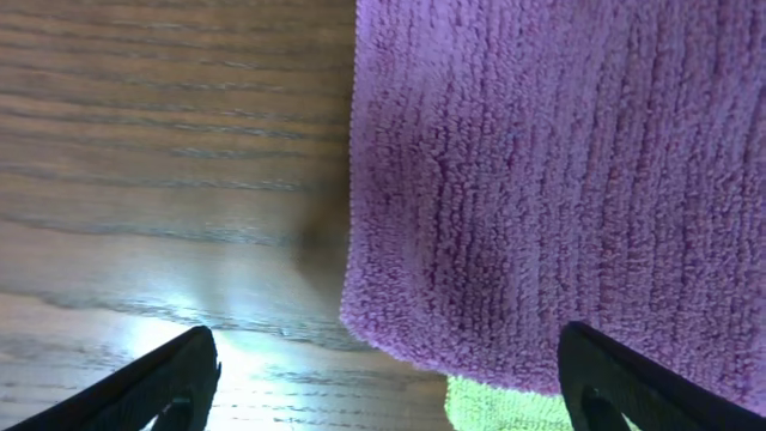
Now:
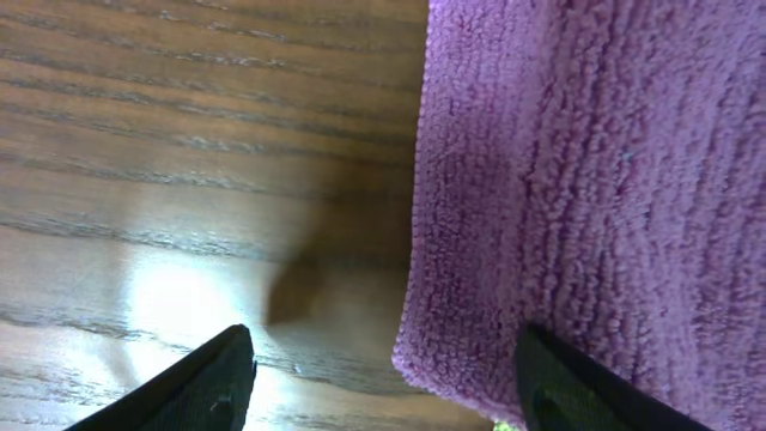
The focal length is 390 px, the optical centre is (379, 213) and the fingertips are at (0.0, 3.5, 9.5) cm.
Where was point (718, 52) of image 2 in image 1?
[583, 49]
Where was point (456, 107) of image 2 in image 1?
[372, 107]
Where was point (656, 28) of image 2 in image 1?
[520, 37]
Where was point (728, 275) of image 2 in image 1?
[624, 226]
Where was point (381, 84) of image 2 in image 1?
[332, 95]
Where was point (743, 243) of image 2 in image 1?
[634, 199]
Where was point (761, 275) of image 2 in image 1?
[651, 224]
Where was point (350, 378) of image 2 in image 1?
[327, 338]
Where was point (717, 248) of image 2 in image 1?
[612, 205]
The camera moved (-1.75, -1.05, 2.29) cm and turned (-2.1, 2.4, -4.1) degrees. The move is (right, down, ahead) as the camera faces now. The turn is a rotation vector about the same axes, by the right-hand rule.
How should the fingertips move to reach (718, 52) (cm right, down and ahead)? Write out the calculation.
Same point in image 1: (583, 49)
Lens distortion: small
With the camera's turn undone = (583, 49) rotated by (2.1, -2.4, 4.1) degrees = (577, 50)
Parallax in x = 577 - 718 = -141 px
Pixels from centre = 577 - 379 = 198 px
Depth = (focal length · move right - pixels from centre · move ahead) / parallax = (390 · (-1.75) - 198 · 2.29) / (-141) = (-682.5 - 453.42) / (-141) = -1135.92 / (-141) = 8.1 cm
Right of the camera = (x - centre x) · depth / focal length = (718 - 379) · 8.1 / 390 = 7.0 cm
Down from the camera = (y - centre y) · depth / focal length = (52 - 213) · 8.1 / 390 = -3.3 cm
From the fingertips = (right, down, depth) - fingertips = (7.0, -3.3, 8.1) - (0.0, 3.5, 9.5) = (7.0, -6.8, -1.4) cm
Would the fingertips close on that exact spot? no
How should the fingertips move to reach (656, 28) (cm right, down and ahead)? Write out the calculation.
Same point in image 1: (520, 37)
Lens distortion: small
With the camera's turn undone = (520, 37) rotated by (2.1, -2.4, 4.1) degrees = (517, 32)
Parallax in x = 517 - 656 = -139 px
Pixels from centre = 517 - 379 = 138 px
Depth = (focal length · move right - pixels from centre · move ahead) / parallax = (390 · (-1.75) - 138 · 2.29) / (-139) = (-682.5 - 316.02) / (-139) = -998.52 / (-139) = 7.2 cm
Right of the camera = (x - centre x) · depth / focal length = (656 - 379) · 7.2 / 390 = 5.1 cm
Down from the camera = (y - centre y) · depth / focal length = (28 - 213) · 7.2 / 390 = -3.4 cm
From the fingertips = (right, down, depth) - fingertips = (5.1, -3.4, 7.2) - (0.0, 3.5, 9.5) = (5.1, -6.9, -2.3) cm
Would the fingertips close on that exact spot? no
